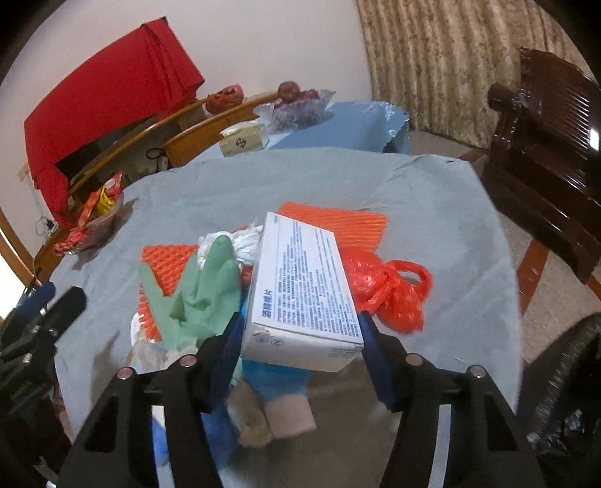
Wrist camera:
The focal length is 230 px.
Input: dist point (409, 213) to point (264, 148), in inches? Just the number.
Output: 17.2
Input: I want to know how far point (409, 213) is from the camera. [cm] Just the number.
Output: 24.7
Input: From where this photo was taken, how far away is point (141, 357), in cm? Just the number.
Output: 10.2
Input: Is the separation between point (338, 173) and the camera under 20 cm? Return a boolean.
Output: false
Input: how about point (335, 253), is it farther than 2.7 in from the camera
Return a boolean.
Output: true
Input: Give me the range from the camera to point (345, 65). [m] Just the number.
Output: 1.610
